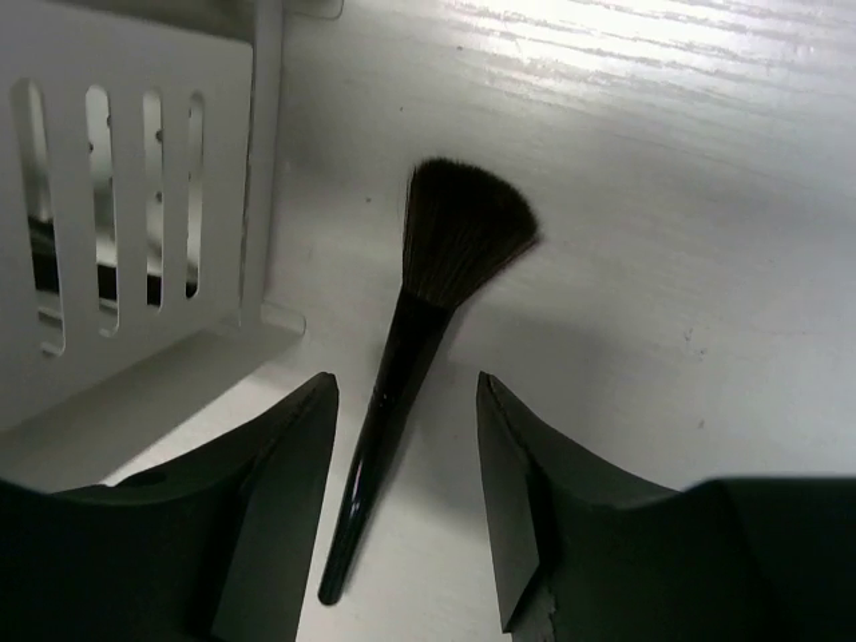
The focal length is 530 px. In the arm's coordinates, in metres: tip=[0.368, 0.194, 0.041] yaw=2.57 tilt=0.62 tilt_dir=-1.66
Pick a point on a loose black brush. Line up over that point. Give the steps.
Loose black brush: at (401, 351)
Where the gripper would land: (429, 359)
Offset right in the image ≈ -0.009 m
Offset up in the image ≈ 0.003 m
Image right, in the arm's axes = (cos(yaw), sin(yaw)) = (cos(2.57), sin(2.57)) = (-0.841, 0.541)
Image up, in the arm's axes = (-sin(yaw), cos(yaw)) = (-0.541, -0.841)
Move = offset right × image right + offset up × image up = -0.009 × (-0.841, 0.541) + 0.003 × (-0.541, -0.841) = (0.006, -0.007) m
New position = tip + move = (0.368, 0.194) + (0.006, -0.007) = (0.374, 0.187) m
Length of the move = √(0.006² + (-0.007)²) = 0.009 m
Lined up to begin with (within 0.02 m)? 0.009 < 0.02, so yes
